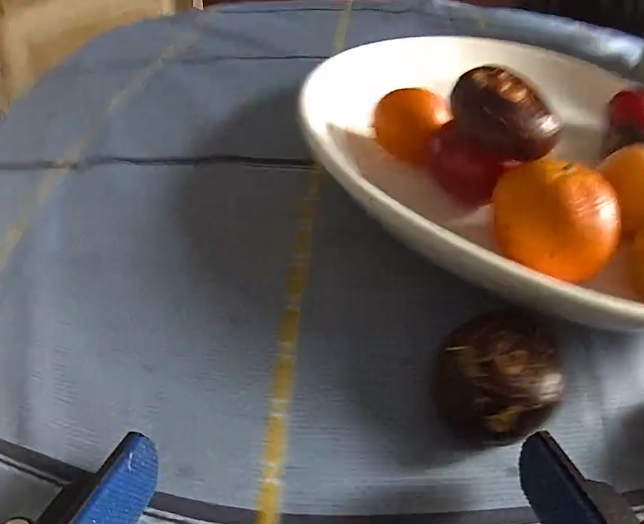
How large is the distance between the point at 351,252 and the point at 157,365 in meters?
0.086

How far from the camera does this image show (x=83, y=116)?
28.5 cm

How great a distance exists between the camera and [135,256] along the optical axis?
0.180 metres

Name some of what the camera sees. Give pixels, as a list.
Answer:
- white bowl (344, 141)

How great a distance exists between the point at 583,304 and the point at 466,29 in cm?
41.2

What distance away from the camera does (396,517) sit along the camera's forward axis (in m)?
0.105

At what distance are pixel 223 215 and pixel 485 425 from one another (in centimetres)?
13.9

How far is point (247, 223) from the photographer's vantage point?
7.53 inches

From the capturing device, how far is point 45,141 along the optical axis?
264 millimetres

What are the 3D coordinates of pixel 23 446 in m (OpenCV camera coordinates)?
(-0.105, 0.060, 0.119)

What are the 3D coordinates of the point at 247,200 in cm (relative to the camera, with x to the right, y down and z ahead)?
(-3.4, -2.9, 20.3)

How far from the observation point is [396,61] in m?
0.259

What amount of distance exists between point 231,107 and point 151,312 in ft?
0.539

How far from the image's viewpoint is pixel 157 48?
38.3cm

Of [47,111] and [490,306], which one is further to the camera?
[47,111]

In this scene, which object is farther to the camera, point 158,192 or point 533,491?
point 158,192

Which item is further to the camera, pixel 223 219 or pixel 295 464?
pixel 223 219

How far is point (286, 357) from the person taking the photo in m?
0.144
